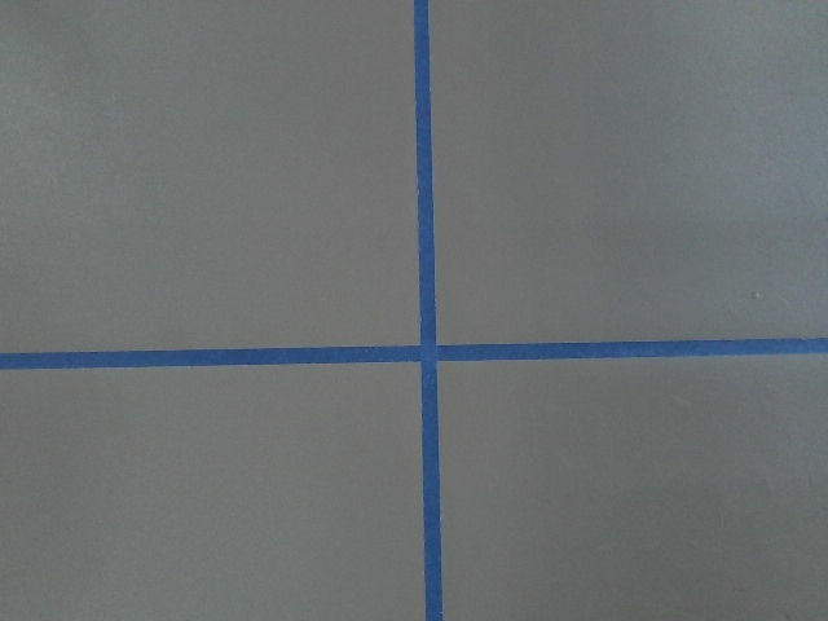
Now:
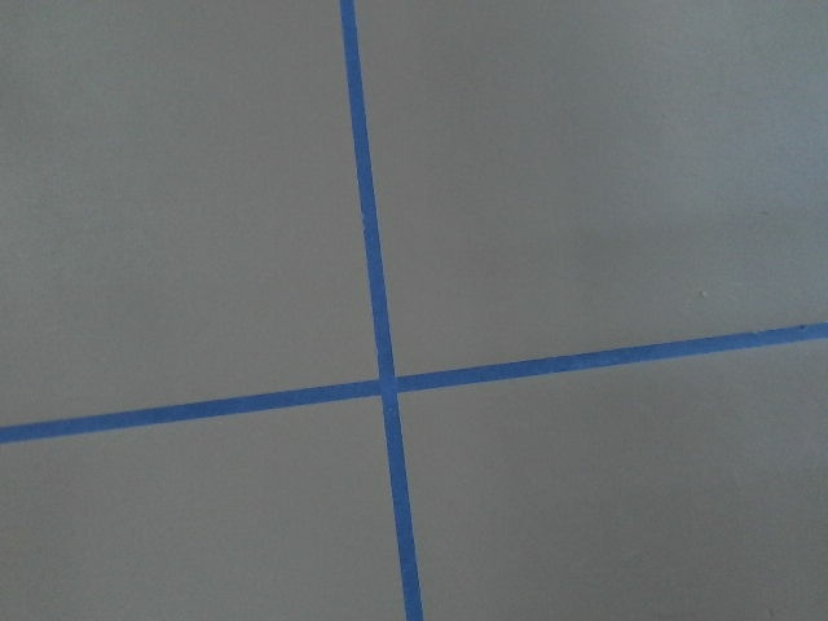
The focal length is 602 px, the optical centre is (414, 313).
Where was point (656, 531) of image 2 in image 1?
[682, 525]
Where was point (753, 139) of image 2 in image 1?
[823, 142]
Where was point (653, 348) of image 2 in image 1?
[699, 344]
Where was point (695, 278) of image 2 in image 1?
[749, 278]
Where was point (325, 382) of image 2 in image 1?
[365, 343]
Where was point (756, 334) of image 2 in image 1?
[804, 340]
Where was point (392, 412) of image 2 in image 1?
[430, 378]
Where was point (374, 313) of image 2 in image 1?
[421, 279]
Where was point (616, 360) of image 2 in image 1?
[660, 351]
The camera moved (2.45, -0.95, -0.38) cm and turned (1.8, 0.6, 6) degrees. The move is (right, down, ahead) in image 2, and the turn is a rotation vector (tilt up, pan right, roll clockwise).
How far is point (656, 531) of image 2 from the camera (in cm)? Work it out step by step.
Same point in image 1: (682, 525)
Lens distortion: small
With the camera's turn undone = (682, 525) rotated by (-1.8, -0.6, -6) degrees = (699, 516)
Shift in x = 699 - 656 = 43 px
Pixels from centre = 699 - 414 = 285 px
Depth = (focal length · move right - pixels from centre · move ahead) / shift = (602 · 2.45 - 285 · (-0.38)) / 43 = (1474.9 - (-108.3)) / 43 = 1583.2 / 43 = 36.8 cm
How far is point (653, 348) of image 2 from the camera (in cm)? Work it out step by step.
Same point in image 1: (699, 344)
Lens distortion: small
With the camera's turn undone = (699, 344) rotated by (-1.8, -0.6, -6) degrees = (694, 333)
Shift in x = 694 - 653 = 41 px
Pixels from centre = 694 - 414 = 280 px
Depth = (focal length · move right - pixels from centre · move ahead) / shift = (602 · 2.45 - 280 · (-0.38)) / 41 = (1474.9 - (-106.4)) / 41 = 1581.3 / 41 = 38.6 cm
